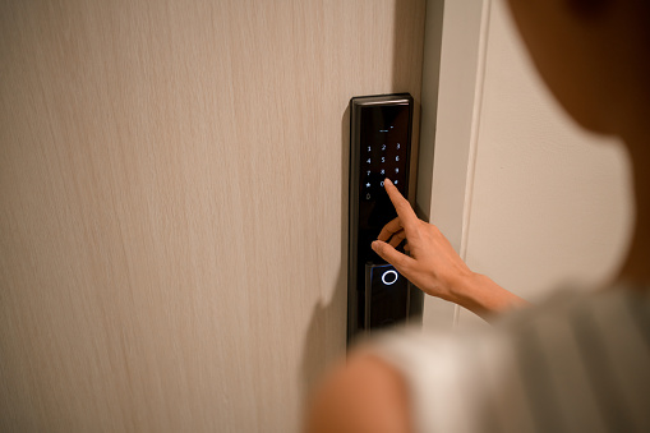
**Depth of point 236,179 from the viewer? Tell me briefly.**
It's 78.5 cm away.

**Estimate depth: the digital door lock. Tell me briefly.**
The camera is 78.2 cm from the digital door lock.

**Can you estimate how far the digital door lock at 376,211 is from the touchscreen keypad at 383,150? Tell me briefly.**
About 8.6 cm.

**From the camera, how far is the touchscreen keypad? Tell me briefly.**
Depth: 75.1 cm.

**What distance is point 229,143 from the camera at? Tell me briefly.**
Looks like 76.3 cm.

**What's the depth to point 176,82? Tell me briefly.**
About 72.4 cm.

